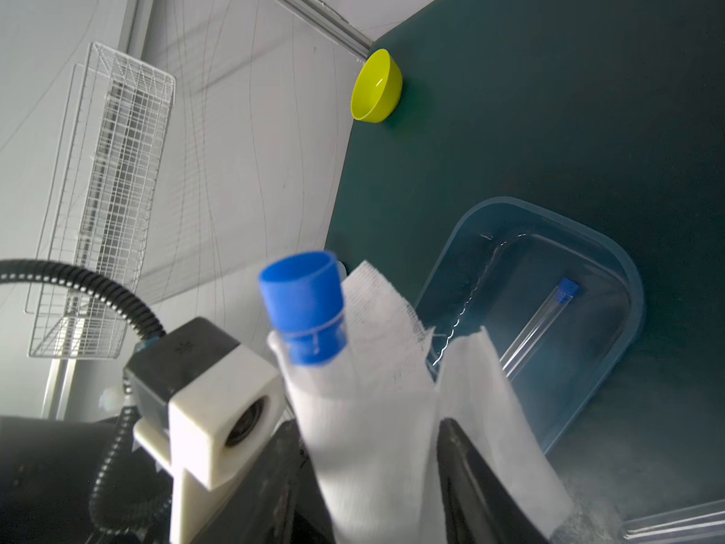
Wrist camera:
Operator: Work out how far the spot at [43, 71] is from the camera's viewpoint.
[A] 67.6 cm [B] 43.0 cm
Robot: [B]
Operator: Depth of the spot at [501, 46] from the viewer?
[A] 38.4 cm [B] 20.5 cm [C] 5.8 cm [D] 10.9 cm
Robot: [A]
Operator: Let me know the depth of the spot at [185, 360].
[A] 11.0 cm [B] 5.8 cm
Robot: [A]
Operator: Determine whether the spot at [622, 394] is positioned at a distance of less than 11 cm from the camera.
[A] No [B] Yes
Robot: [A]
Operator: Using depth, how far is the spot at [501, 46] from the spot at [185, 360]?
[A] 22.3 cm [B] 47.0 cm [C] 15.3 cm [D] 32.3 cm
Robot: [B]
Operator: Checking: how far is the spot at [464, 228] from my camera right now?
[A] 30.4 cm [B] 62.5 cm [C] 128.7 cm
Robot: [A]
